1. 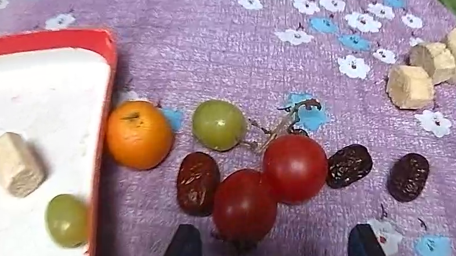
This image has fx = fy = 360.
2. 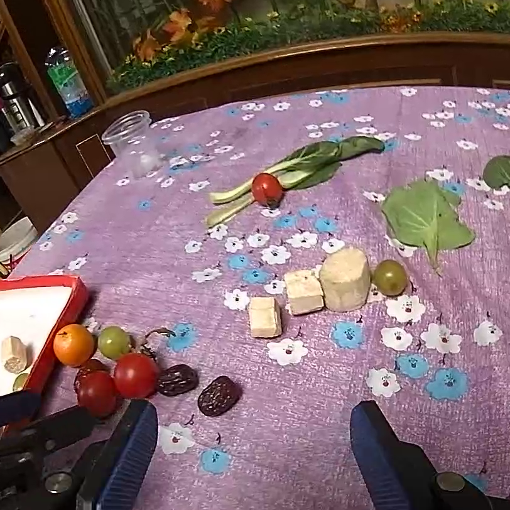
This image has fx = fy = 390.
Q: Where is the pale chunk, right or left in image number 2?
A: Right
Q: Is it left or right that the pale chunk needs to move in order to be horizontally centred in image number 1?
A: Right
